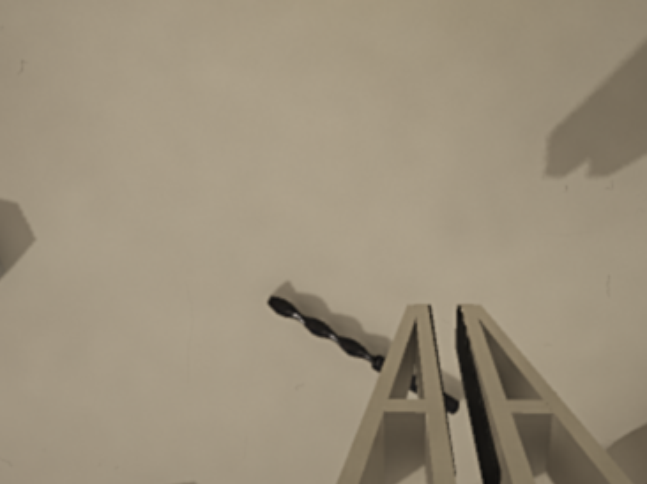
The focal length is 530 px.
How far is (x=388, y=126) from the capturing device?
0.11 meters

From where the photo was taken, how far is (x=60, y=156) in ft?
0.40

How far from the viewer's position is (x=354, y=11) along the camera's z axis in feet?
0.34

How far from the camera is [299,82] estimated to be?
0.360ft

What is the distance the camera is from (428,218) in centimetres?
11.9

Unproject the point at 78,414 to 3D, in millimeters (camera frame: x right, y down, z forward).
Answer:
(-65, 45, 152)

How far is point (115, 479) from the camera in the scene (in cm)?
16.0

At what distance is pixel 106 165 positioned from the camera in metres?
0.12

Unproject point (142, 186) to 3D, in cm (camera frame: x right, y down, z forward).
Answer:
(-4.1, -1.3, 12.3)

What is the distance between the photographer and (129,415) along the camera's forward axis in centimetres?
15.0

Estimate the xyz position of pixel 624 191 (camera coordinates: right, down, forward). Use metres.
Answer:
(0.067, -0.011, 0.111)

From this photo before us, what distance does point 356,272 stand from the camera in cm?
12.6

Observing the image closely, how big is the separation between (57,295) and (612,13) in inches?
5.53

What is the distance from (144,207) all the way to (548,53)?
0.09 metres
